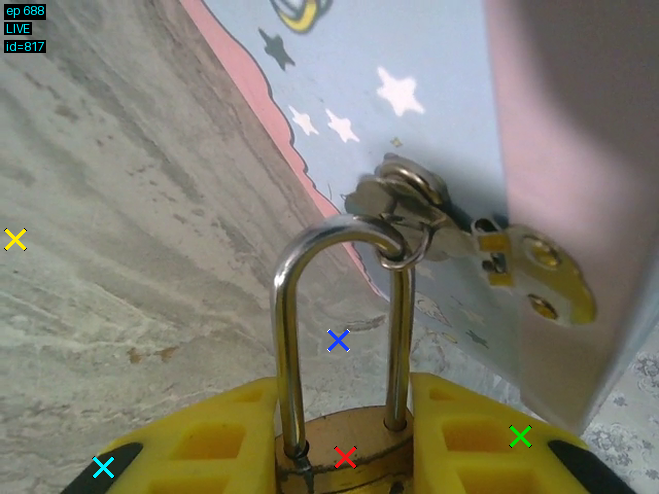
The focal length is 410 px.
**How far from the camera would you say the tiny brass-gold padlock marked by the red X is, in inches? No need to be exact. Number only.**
3

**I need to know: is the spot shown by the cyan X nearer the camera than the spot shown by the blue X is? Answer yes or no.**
yes

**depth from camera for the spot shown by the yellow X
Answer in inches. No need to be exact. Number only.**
3

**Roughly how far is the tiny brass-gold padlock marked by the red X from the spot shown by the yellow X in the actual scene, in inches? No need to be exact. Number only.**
3

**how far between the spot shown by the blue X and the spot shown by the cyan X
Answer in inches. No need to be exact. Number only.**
4

